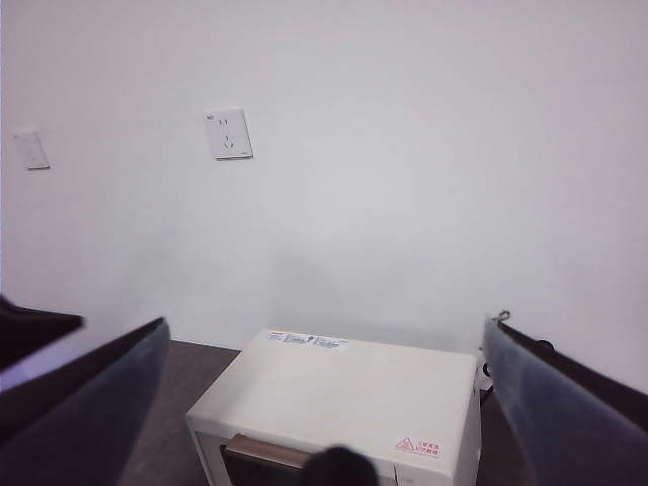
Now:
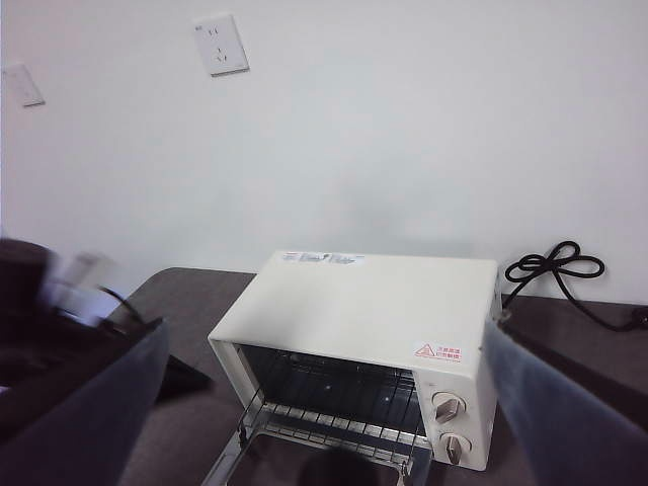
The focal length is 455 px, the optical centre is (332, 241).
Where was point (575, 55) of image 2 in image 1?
[548, 173]
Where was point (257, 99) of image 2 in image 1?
[257, 184]
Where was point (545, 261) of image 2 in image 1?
hidden
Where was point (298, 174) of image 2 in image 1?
[288, 255]
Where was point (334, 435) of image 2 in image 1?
out of view
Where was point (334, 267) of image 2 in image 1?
[318, 351]
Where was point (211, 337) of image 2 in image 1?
[188, 415]
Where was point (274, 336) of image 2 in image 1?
[254, 419]
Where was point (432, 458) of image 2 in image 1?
out of view
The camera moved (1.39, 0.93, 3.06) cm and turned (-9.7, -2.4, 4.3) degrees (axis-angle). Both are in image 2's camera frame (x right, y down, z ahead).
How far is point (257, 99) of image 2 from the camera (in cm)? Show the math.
Same point in image 1: (257, 184)
Lens distortion: small
With the camera's turn undone = (257, 184) rotated by (9.7, 2.4, -4.3) degrees = (267, 109)
Shift in x = 267 - 257 = 10 px
Pixels from centre = 267 - 332 = -65 px
Depth = (focal length · move right - pixels from centre · move ahead) / shift = (455 · 1.39 - (-65) · 3.06) / 10 = (632.45 - (-198.9)) / 10 = 831.35 / 10 = 83.1 cm
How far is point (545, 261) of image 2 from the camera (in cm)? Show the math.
Same point in image 1: hidden, so can't triangulate
Depth by eye ≈ 77.1 cm
